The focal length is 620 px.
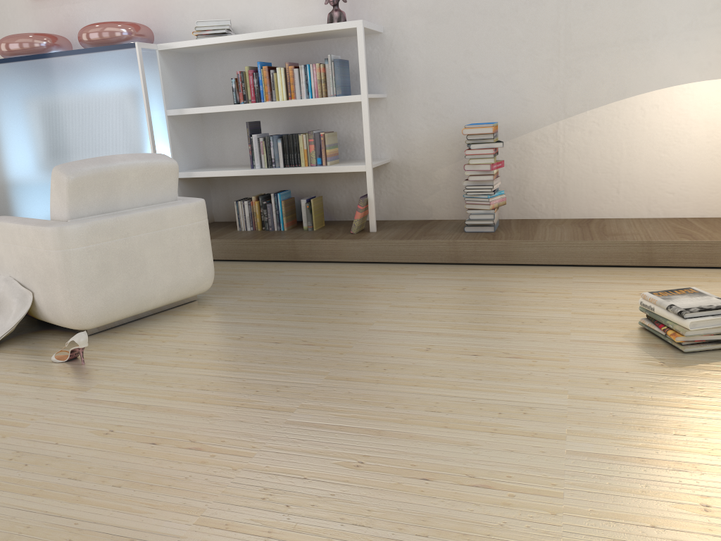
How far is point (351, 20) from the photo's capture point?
177 inches

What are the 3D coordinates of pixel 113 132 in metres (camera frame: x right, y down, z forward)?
(-1.81, -1.02, 4.59)

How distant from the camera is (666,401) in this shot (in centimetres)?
207

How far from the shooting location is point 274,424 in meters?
2.09

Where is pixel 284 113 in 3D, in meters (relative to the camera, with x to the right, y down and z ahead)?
(-0.59, -1.22, 4.85)

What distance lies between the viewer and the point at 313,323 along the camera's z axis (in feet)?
10.1

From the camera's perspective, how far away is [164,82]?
463 cm

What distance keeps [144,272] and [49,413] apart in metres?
1.04

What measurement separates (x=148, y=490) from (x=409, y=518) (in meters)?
0.75

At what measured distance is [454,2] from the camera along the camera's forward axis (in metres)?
4.25

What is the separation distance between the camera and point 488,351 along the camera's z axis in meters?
2.58

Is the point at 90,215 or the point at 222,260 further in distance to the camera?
the point at 222,260

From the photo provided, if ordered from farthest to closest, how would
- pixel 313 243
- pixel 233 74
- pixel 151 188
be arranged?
pixel 233 74, pixel 313 243, pixel 151 188

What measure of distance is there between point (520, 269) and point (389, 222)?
1.25m

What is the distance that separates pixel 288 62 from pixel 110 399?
280 centimetres

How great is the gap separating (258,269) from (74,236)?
4.86 feet

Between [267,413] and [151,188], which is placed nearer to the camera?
[267,413]

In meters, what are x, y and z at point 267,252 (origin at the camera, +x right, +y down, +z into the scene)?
(-0.66, -0.13, 4.40)

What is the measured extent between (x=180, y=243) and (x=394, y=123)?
198 centimetres

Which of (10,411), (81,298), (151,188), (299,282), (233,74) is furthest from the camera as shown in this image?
(233,74)

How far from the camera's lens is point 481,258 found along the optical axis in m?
3.92

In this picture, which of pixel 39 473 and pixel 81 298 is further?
pixel 81 298

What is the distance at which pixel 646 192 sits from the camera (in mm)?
4165
